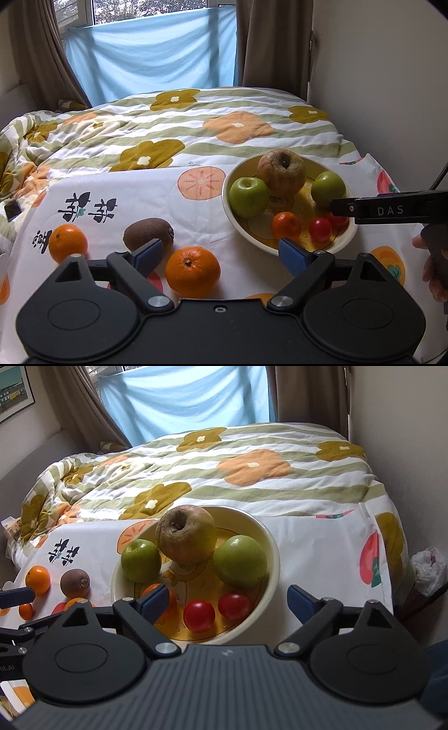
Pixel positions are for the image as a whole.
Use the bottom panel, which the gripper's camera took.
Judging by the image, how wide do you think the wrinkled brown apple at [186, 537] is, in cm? approximately 7.1 cm
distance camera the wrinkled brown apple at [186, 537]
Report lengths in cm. approximately 22.0 cm
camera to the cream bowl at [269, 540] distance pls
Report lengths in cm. approximately 22.9 cm
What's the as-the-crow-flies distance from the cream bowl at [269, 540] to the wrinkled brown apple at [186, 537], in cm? approximately 9.0 cm
